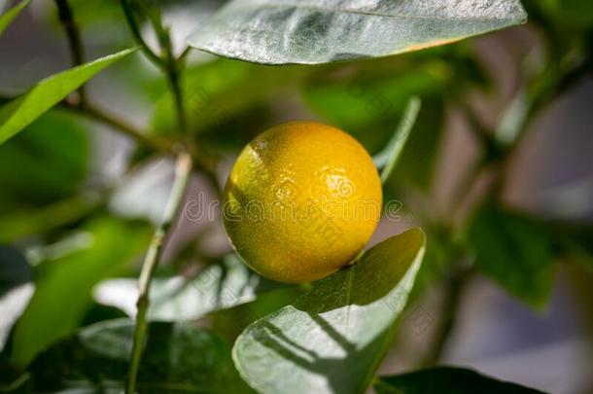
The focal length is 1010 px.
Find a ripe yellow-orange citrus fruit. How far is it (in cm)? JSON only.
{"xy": [300, 201], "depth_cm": 23.3}
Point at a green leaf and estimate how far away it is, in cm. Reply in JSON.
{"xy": [186, 292], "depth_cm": 28.9}
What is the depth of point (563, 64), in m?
0.36
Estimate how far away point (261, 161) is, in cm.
23.6
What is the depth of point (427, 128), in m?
0.37
